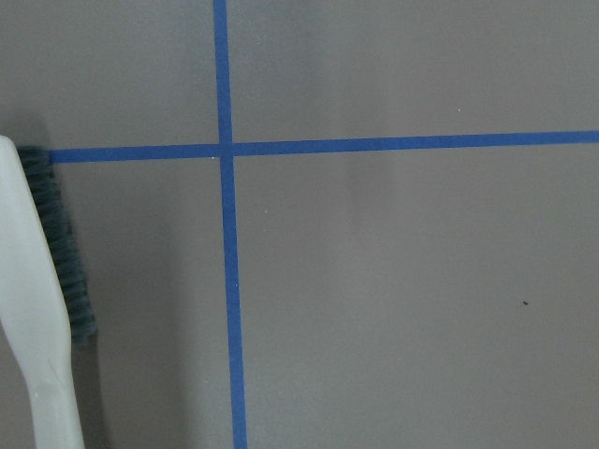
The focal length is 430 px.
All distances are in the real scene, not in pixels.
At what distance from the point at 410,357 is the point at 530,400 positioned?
106mm

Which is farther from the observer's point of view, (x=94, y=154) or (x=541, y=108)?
(x=541, y=108)

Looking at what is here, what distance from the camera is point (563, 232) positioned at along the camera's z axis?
35.3 cm

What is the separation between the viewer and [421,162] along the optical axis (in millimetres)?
343

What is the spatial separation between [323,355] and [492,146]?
215mm

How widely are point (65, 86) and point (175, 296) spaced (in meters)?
0.175

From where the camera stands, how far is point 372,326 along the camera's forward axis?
13.21 inches

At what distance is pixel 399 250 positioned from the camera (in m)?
0.339

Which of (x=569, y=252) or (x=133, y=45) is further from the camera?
(x=569, y=252)

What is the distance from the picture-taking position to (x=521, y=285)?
34.8 centimetres

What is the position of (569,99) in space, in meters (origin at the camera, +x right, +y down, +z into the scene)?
(0.222, -0.102, 0.357)

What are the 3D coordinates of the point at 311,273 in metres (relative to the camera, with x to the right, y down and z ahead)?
(0.008, 0.039, 0.332)

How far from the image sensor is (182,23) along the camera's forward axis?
0.327 metres

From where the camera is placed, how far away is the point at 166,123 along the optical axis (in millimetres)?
324

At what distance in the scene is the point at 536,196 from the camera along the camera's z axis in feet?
1.154

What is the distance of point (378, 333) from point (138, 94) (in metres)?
0.256

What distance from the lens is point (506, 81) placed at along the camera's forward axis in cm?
35.1

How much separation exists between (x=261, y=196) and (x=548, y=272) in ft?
0.788

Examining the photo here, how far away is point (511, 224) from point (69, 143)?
346 millimetres

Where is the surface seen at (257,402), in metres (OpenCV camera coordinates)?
(-0.032, 0.135, 0.325)

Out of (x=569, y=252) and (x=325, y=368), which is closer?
(x=325, y=368)
